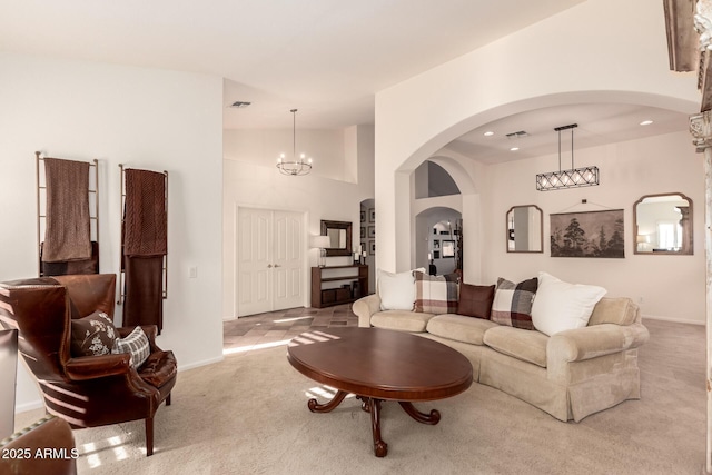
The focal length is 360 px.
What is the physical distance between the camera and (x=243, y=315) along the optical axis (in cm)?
637

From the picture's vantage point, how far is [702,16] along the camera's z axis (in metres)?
0.90

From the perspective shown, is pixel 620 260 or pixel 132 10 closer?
pixel 132 10

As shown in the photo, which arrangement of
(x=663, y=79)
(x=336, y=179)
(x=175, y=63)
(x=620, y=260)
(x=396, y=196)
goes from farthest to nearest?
(x=336, y=179) > (x=620, y=260) > (x=396, y=196) > (x=175, y=63) > (x=663, y=79)

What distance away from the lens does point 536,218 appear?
7.30 m

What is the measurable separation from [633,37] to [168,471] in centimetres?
428

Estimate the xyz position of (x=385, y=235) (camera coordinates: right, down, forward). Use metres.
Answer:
(0.40, -0.03, 4.93)

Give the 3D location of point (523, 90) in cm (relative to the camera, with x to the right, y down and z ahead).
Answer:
(157, -137, 340)

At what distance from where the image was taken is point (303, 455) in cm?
216

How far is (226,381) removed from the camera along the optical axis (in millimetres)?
3420

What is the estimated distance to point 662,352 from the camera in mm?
4215

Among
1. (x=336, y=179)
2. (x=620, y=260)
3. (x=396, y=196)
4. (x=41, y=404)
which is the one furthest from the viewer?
(x=336, y=179)

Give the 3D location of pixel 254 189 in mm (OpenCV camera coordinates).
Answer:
(-1803, -847, 6434)

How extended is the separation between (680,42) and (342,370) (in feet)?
7.35

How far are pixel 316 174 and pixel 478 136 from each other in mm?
3411

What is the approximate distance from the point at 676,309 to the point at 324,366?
6358 millimetres

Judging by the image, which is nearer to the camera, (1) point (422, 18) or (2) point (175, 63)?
(1) point (422, 18)

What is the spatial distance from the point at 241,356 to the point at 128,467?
212 centimetres

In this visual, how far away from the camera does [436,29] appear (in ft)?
11.0

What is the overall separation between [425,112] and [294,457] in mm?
3732

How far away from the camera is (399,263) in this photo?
16.0 ft

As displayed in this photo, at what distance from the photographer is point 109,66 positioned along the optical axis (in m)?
3.52

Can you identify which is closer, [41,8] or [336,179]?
[41,8]
